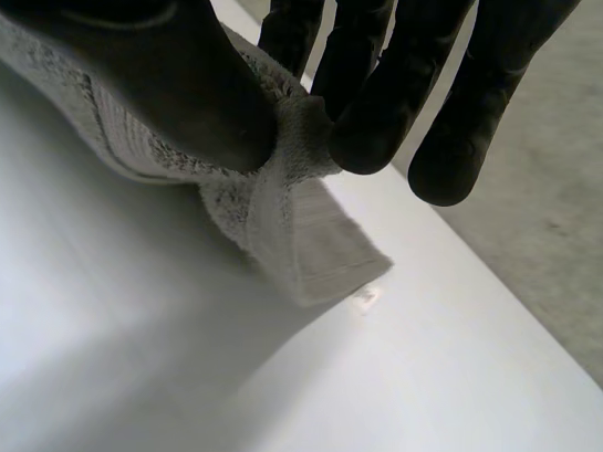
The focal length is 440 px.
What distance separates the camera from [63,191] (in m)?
0.267

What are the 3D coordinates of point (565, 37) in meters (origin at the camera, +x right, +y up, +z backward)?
(0.342, 0.245, -0.545)

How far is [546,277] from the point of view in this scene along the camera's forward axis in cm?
61.9

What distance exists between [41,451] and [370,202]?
16.79 inches

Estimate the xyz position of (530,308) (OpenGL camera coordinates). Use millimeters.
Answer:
(335, -121, -637)

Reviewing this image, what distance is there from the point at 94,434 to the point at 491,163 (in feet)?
1.954

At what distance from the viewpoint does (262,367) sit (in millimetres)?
275

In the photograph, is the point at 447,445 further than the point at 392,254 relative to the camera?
No

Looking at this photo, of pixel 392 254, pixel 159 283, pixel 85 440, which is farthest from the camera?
pixel 392 254

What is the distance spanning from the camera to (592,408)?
1.792 feet

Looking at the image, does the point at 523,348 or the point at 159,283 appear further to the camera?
the point at 523,348

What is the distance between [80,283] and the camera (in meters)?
0.236

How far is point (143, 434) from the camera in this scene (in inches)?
8.15

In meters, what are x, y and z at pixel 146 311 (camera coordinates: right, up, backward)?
(-0.088, -0.048, -0.251)

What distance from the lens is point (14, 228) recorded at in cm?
23.4

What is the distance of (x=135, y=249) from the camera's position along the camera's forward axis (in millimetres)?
273

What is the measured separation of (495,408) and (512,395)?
1.99 inches

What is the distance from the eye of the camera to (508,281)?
64.6 cm

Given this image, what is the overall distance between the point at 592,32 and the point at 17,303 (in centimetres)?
65.8

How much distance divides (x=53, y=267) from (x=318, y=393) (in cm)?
17.5

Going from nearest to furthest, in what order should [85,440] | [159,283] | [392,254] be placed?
1. [85,440]
2. [159,283]
3. [392,254]

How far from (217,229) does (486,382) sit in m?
0.294

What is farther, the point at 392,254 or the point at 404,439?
the point at 392,254
